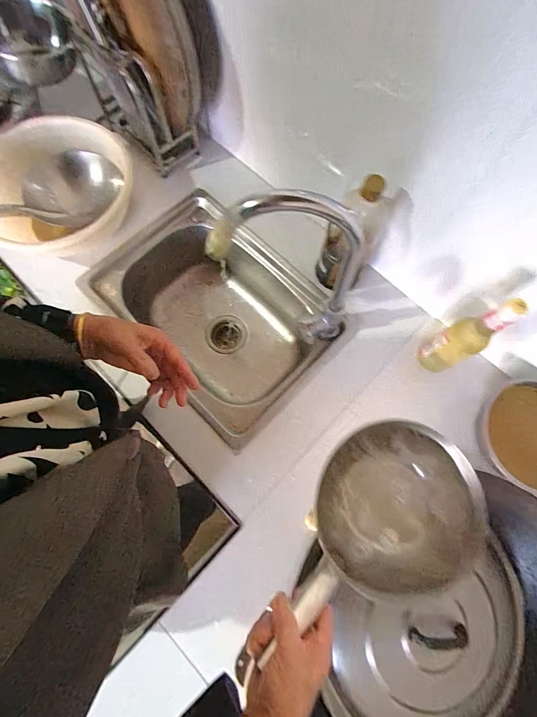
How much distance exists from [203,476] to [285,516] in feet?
0.555

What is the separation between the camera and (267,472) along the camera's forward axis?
0.624 meters

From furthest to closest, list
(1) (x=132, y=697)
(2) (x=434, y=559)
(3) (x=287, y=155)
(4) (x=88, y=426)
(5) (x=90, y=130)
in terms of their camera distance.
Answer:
(3) (x=287, y=155) > (5) (x=90, y=130) > (1) (x=132, y=697) > (2) (x=434, y=559) > (4) (x=88, y=426)

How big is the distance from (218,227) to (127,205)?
1.618 feet

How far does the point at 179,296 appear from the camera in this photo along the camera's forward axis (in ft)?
3.017

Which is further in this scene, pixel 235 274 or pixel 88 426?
pixel 235 274

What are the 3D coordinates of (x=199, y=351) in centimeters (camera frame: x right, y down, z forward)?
(-18.7, -1.9, 88.7)

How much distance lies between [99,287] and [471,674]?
105.7 cm

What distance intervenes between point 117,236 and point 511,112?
29.77 inches

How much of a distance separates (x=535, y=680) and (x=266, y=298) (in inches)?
37.13

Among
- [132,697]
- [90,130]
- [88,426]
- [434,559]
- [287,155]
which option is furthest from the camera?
[287,155]

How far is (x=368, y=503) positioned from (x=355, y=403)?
251 mm

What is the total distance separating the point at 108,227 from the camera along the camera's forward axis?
768 mm

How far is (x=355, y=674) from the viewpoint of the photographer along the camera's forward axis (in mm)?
584

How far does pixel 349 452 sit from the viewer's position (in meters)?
0.457

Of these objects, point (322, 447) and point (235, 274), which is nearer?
point (322, 447)

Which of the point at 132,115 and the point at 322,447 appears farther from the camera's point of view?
the point at 132,115

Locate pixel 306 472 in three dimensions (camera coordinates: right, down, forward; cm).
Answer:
(7.2, 21.6, 62.3)

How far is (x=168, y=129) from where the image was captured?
0.728 meters

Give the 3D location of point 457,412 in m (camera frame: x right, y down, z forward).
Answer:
(0.369, 0.104, 0.638)

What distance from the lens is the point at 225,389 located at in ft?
2.742

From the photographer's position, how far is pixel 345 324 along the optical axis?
705mm

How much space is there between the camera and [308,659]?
33.7 cm
